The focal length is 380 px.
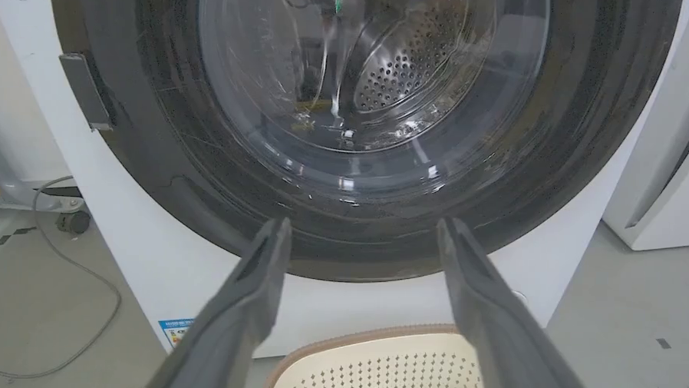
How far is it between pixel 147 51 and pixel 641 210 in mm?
904

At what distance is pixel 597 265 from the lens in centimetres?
75.2

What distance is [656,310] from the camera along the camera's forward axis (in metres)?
0.65

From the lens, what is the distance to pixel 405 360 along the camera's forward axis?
496 millimetres

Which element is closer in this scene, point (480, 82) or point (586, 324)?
point (480, 82)

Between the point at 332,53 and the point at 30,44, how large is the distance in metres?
0.25

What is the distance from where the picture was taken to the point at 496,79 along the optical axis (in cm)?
38.1

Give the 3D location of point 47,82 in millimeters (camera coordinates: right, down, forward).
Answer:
(-255, -96, 333)

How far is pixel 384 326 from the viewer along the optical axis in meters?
0.55

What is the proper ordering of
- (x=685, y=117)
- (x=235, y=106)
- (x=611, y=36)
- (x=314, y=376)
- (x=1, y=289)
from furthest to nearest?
(x=1, y=289)
(x=685, y=117)
(x=314, y=376)
(x=235, y=106)
(x=611, y=36)

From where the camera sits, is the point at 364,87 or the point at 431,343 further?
the point at 431,343

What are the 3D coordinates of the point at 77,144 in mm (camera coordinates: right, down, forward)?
(-252, -47, 366)

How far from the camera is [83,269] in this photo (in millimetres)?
820

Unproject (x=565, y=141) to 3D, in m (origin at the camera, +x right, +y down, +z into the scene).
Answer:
(0.214, -0.051, 0.350)

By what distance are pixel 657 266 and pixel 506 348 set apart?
943 millimetres

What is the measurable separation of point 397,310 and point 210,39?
409mm

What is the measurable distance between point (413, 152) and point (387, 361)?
0.28 m

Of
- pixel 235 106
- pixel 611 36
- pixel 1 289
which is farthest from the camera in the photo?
pixel 1 289

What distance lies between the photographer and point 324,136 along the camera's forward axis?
0.42 metres

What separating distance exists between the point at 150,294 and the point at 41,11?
0.33 metres

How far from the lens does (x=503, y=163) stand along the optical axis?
37.4cm

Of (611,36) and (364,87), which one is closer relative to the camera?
(611,36)

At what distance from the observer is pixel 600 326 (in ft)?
2.07
